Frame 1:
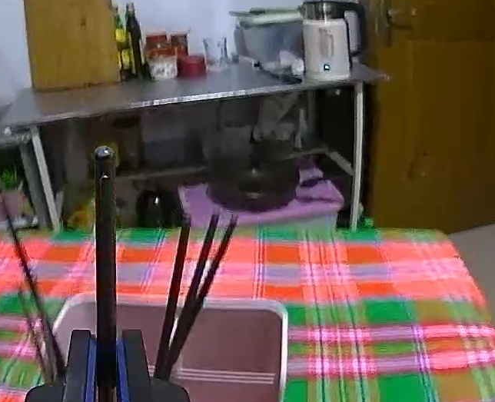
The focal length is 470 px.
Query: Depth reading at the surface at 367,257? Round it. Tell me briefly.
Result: The depth of the surface at 367,257 is 0.6 m.
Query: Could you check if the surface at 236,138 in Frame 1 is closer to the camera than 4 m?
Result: Yes
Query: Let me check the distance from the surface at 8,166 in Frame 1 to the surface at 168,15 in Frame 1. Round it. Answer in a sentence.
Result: distance from the surface at 8,166 in Frame 1 to the surface at 168,15 in Frame 1 is roughly 0.8 m
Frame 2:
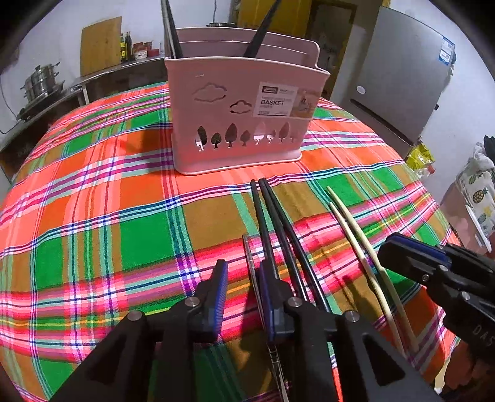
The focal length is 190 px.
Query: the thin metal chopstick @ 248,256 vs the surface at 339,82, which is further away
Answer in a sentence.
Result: Measured from the camera, the farther of the thin metal chopstick @ 248,256 and the surface at 339,82 is the surface at 339,82.
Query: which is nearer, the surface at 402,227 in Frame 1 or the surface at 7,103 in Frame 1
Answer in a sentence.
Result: For the surface at 402,227 in Frame 1 versus the surface at 7,103 in Frame 1, closer to the camera is the surface at 7,103 in Frame 1.
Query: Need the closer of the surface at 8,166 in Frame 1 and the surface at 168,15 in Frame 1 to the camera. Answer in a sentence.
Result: Between the surface at 8,166 in Frame 1 and the surface at 168,15 in Frame 1, the one closer to the camera is the surface at 8,166 in Frame 1.
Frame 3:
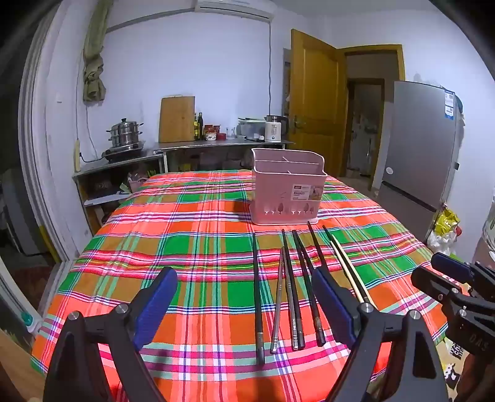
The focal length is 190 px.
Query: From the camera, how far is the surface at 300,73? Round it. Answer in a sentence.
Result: Looking through the camera, the surface at 300,73 is about 1.4 m away.
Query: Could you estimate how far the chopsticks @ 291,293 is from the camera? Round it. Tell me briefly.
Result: Measured from the camera, the chopsticks @ 291,293 are 0.2 m away.
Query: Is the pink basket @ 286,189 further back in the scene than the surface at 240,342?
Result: Yes
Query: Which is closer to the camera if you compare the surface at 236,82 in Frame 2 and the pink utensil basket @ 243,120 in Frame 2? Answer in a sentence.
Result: Comparing the surface at 236,82 in Frame 2 with the pink utensil basket @ 243,120 in Frame 2, the nearer to the camera is the surface at 236,82 in Frame 2.
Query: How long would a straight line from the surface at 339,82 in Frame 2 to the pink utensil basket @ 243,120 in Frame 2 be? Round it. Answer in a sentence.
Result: The segment joining the surface at 339,82 in Frame 2 and the pink utensil basket @ 243,120 in Frame 2 has a length of 3.1 m.
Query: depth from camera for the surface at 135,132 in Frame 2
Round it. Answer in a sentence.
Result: From where the picture was taken, the surface at 135,132 in Frame 2 is about 0.2 m away.
